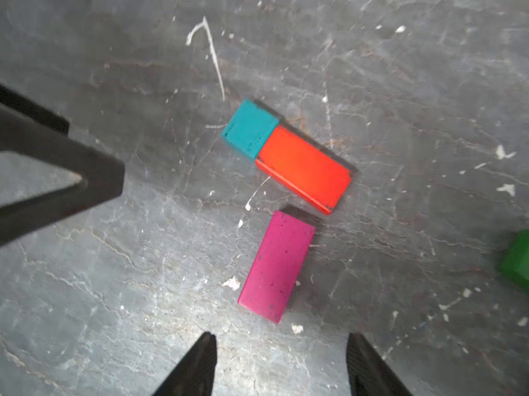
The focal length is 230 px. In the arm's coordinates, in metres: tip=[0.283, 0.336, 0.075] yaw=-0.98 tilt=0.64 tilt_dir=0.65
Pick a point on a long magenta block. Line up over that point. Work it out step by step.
Long magenta block: at (276, 266)
Spot straight below the gripper: (290, 307)
Error right in the picture ~ -0.009 m
Error up in the picture ~ 0.025 m
Picture right, in the arm's axes = (cos(yaw), sin(yaw)) = (cos(-0.98), sin(-0.98)) = (0.557, -0.830)
Picture up, in the arm's axes = (-sin(yaw), cos(yaw)) = (0.830, 0.557)
Move = error right * picture right + error up * picture up = -0.009 * (0.557, -0.830) + 0.025 * (0.830, 0.557) = (0.016, 0.021) m
Goal = tip + move = (0.283, 0.336) + (0.016, 0.021) = (0.299, 0.357) m
Distance to move = sqrt(0.016**2 + 0.021**2) = 0.026 m
Lined up before the move (within 0.02 m)? 0.026 >= 0.02, so no
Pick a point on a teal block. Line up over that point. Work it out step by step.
Teal block: at (251, 127)
Spot straight below the gripper: (290, 307)
Error right in the picture ~ -0.027 m
Error up in the picture ~ 0.111 m
Picture right, in the arm's axes = (cos(yaw), sin(yaw)) = (cos(-0.98), sin(-0.98)) = (0.557, -0.830)
Picture up, in the arm's axes = (-sin(yaw), cos(yaw)) = (0.830, 0.557)
Move = error right * picture right + error up * picture up = -0.027 * (0.557, -0.830) + 0.111 * (0.830, 0.557) = (0.077, 0.084) m
Goal = tip + move = (0.283, 0.336) + (0.077, 0.084) = (0.360, 0.420) m
Distance to move = sqrt(0.077**2 + 0.084**2) = 0.114 m
Lined up before the move (within 0.02 m)? 0.114 >= 0.02, so no
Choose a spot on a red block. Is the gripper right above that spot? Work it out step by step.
Red block: at (304, 169)
Spot straight below the gripper: (290, 307)
Error right in the picture ~ 0.010 m
Error up in the picture ~ 0.083 m
Picture right, in the arm's axes = (cos(yaw), sin(yaw)) = (cos(-0.98), sin(-0.98)) = (0.557, -0.830)
Picture up, in the arm's axes = (-sin(yaw), cos(yaw)) = (0.830, 0.557)
Move = error right * picture right + error up * picture up = 0.010 * (0.557, -0.830) + 0.083 * (0.830, 0.557) = (0.074, 0.038) m
Goal = tip + move = (0.283, 0.336) + (0.074, 0.038) = (0.357, 0.374) m
Distance to move = sqrt(0.074**2 + 0.038**2) = 0.083 m
Lined up (within 0.02 m)? 0.083 >= 0.02, so no
